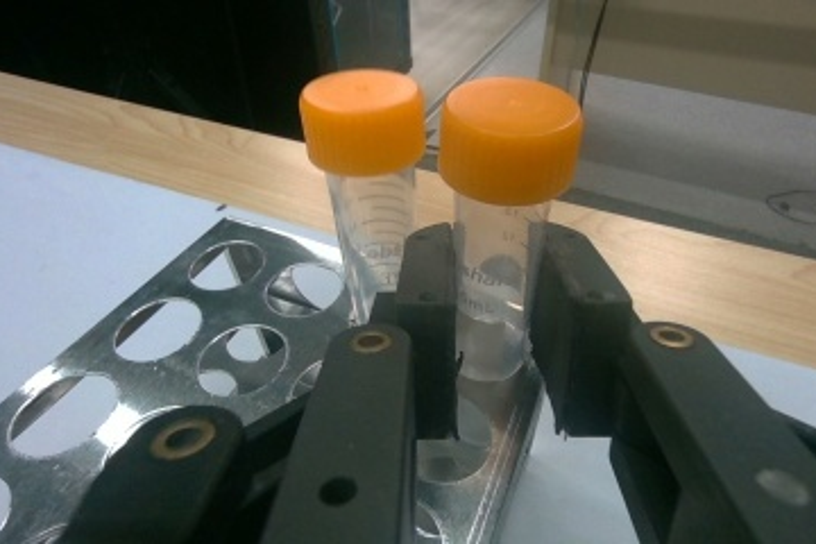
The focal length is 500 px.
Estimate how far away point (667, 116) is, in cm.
186.0
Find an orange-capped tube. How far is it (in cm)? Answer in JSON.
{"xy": [513, 123], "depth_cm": 5.9}
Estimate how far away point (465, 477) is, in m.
0.085
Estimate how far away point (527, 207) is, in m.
0.065
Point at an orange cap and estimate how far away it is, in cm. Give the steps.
Location: (359, 105)
Endpoints: (302, 123), (422, 123)
Apparent span = 422 - 302 = 120 px
Physical span ~ 2.0 cm
Distance = focal length * physical span / apparent span = 500 * 2.0 / 120 = 8.3 cm
